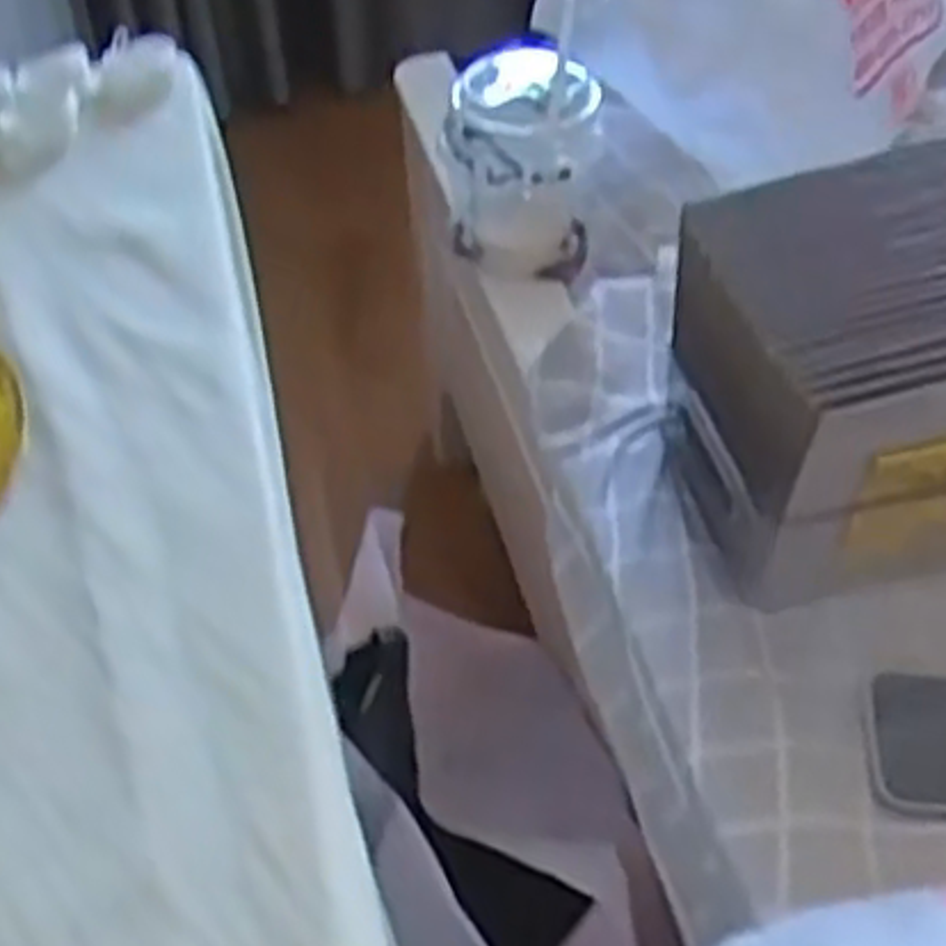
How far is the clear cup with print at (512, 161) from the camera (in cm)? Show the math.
Edge pixels: (521, 43), (521, 278)
Actual span: about 15.7 cm
Span in pixels = 278 - 43 = 235 px
Focal length: about 1340 px
Distance = focal length * actual span / span in pixels = 1340 * 15.7 / 235 = 89.5 cm
